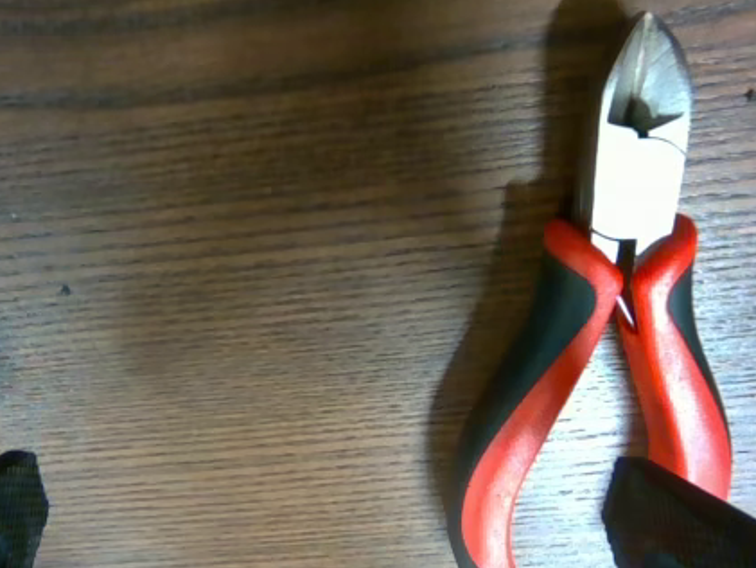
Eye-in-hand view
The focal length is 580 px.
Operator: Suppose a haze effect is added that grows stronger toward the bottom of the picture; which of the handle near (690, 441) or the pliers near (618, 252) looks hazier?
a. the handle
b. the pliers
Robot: a. the handle
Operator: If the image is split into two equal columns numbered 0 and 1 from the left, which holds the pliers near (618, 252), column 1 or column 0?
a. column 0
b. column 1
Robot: b. column 1
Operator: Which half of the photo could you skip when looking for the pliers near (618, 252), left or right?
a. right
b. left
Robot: b. left
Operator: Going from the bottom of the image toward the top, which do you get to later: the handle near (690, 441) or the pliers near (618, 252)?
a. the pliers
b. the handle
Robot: a. the pliers
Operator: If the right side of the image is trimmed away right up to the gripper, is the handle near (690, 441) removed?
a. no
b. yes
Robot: b. yes
